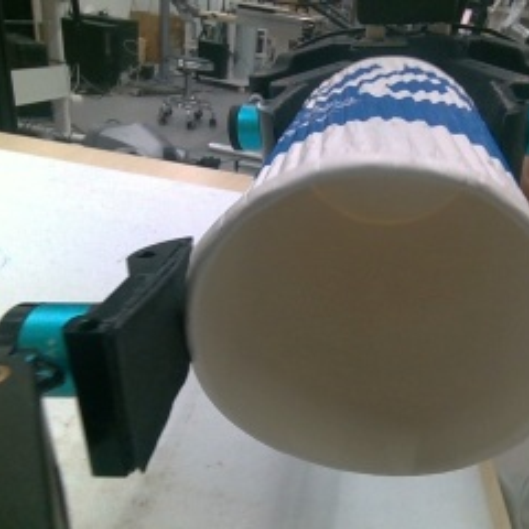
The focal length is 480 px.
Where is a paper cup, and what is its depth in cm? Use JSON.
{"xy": [384, 320], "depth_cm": 8.7}
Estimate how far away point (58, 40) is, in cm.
237.4
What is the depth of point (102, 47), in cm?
358.0
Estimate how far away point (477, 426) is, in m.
0.087
